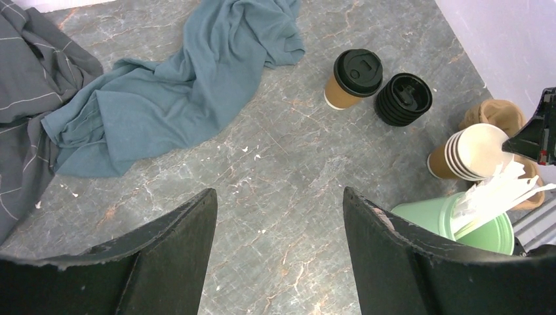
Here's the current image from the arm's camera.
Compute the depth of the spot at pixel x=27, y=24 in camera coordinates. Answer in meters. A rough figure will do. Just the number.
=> 0.44
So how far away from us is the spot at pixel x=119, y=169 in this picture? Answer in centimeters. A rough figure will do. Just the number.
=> 43
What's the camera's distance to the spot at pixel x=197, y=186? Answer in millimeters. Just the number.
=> 464
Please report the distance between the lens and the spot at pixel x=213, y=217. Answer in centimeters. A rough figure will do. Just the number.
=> 14
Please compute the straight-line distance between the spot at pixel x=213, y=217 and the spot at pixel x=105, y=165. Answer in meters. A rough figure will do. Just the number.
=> 0.38
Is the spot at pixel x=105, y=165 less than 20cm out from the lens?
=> No
